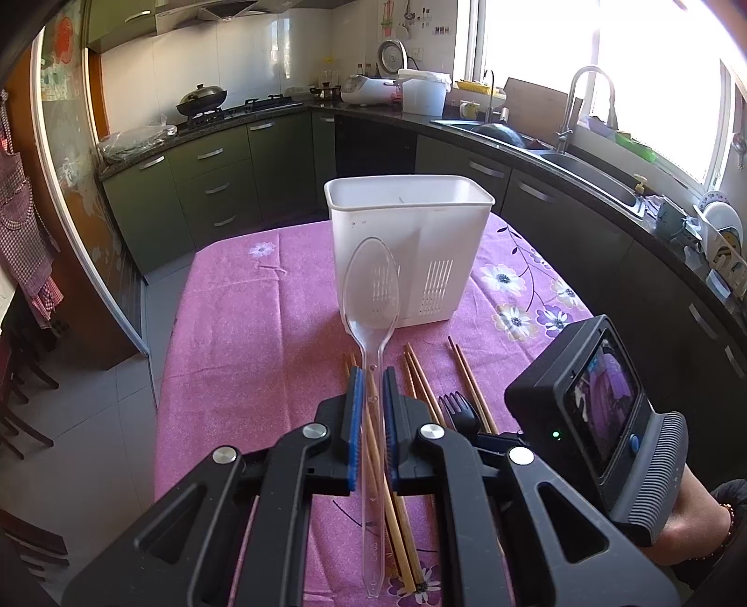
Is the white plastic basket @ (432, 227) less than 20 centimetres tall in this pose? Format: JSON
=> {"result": true}
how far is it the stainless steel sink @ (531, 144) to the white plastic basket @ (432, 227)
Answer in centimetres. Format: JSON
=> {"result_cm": 105.2}
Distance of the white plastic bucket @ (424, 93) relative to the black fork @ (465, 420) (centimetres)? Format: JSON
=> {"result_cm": 129.0}
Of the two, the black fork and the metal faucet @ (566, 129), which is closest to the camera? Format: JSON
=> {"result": "black fork"}
